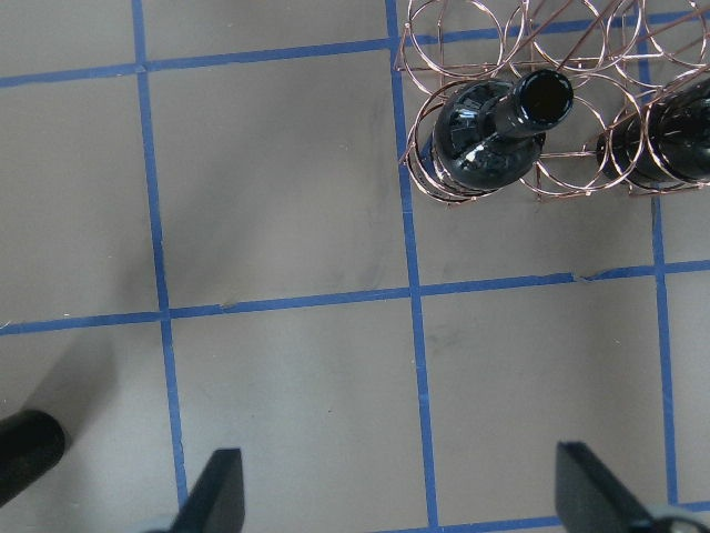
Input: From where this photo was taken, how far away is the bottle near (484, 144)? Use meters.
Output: 0.31 meters
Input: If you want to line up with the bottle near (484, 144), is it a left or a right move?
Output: right
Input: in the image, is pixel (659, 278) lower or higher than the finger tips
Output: higher
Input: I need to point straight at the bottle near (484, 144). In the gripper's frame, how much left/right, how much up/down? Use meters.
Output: right by 0.06 meters and up by 0.12 meters
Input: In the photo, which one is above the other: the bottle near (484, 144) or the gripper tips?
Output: the bottle near (484, 144)
